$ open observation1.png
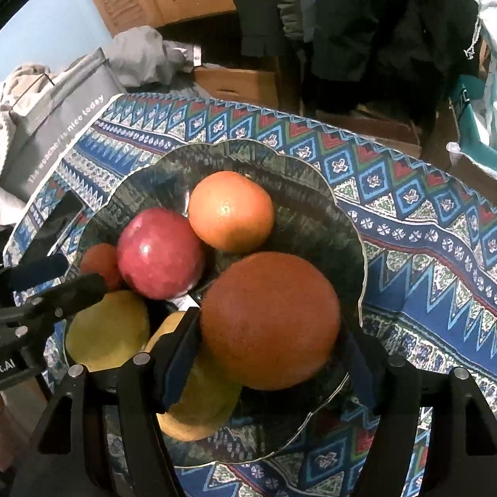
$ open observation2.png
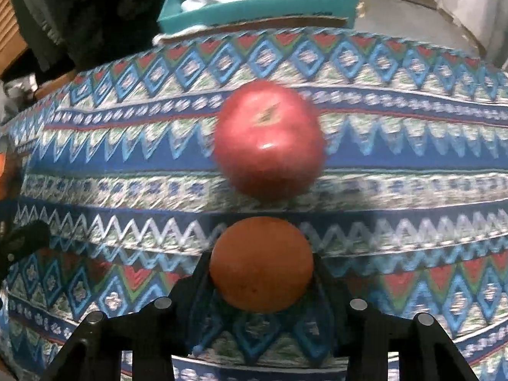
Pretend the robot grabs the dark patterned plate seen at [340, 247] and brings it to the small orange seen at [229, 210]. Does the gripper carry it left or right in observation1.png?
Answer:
left
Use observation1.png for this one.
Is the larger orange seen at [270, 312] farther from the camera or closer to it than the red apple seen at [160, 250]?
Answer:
closer
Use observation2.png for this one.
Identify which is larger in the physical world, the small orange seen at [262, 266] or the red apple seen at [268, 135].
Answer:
the red apple
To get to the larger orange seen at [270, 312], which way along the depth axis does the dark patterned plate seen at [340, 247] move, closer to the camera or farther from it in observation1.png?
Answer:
closer
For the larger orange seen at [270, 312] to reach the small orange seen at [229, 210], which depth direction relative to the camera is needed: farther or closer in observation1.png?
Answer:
farther
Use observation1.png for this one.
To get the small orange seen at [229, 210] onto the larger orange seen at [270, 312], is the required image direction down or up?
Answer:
down
